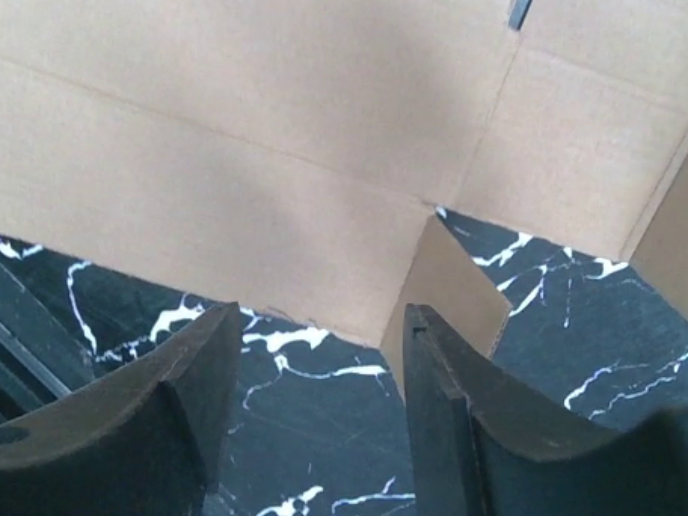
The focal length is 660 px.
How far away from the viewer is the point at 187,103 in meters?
0.209

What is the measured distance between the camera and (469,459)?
71 mm

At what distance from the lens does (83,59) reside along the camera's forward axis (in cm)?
20.6

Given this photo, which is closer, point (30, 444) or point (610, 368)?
point (30, 444)

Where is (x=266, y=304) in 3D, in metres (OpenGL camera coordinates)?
(-0.028, -0.017, -0.240)

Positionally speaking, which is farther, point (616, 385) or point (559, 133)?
point (616, 385)

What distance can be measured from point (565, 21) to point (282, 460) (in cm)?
20.1

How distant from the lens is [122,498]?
0.071 m

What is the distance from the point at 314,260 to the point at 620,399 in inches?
5.02

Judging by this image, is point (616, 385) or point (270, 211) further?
point (616, 385)

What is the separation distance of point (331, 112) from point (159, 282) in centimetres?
9.0

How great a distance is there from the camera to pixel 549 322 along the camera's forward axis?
0.234 meters

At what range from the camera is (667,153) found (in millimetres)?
202

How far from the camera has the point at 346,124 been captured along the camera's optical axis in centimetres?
20.7

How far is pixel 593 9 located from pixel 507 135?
0.043m

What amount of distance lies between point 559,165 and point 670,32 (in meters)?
0.049

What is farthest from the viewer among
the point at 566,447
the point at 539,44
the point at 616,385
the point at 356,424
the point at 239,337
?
the point at 356,424

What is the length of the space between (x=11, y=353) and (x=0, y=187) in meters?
0.079

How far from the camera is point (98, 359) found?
0.863ft

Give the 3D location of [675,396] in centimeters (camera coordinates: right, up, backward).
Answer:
(12.4, -5.2, -24.4)

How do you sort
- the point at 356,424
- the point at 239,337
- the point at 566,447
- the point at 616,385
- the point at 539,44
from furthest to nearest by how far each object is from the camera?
the point at 356,424 → the point at 616,385 → the point at 539,44 → the point at 239,337 → the point at 566,447

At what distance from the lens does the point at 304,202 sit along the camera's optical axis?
22.0cm

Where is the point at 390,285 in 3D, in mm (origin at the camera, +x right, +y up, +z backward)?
(16, -10, -232)
